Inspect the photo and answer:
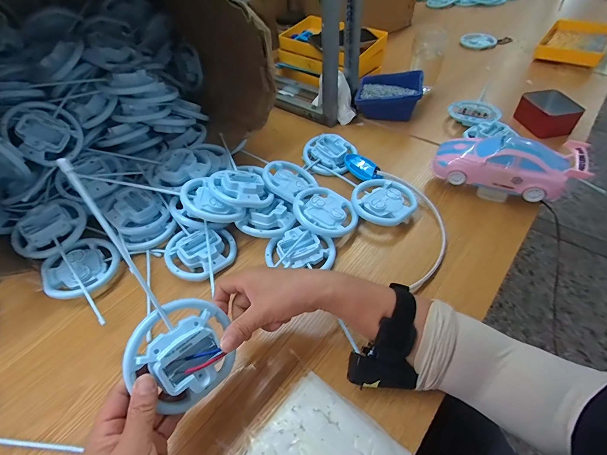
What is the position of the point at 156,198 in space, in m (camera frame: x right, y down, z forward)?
(-0.241, -0.048, 0.530)

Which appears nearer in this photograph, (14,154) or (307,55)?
(14,154)

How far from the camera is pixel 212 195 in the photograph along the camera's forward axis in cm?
49.1

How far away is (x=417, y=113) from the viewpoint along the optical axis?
27.38 inches

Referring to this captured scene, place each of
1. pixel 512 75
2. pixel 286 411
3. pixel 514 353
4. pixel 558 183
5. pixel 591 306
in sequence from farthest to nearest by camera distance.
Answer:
1. pixel 591 306
2. pixel 512 75
3. pixel 558 183
4. pixel 286 411
5. pixel 514 353

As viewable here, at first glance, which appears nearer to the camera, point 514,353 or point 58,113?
point 514,353

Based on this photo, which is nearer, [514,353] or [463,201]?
[514,353]

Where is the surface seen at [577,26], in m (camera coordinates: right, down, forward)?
(0.679, -0.499, 0.799)

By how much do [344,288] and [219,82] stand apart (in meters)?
0.61

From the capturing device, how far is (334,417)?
350 millimetres

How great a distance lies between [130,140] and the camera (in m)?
0.63

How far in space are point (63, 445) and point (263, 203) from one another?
1.217 ft

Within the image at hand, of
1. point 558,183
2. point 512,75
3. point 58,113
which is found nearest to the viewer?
point 558,183

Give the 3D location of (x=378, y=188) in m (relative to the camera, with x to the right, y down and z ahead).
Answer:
(0.129, -0.067, 0.555)

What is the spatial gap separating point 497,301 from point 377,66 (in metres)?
0.96

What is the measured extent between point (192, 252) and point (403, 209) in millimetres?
335

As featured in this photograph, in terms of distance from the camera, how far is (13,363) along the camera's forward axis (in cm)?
43.2

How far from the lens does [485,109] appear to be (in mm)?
662

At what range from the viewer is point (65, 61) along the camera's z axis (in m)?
0.54

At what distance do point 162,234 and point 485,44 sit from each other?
918 mm

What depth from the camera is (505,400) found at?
295mm

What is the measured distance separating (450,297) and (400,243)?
108mm

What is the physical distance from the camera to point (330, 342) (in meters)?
0.41
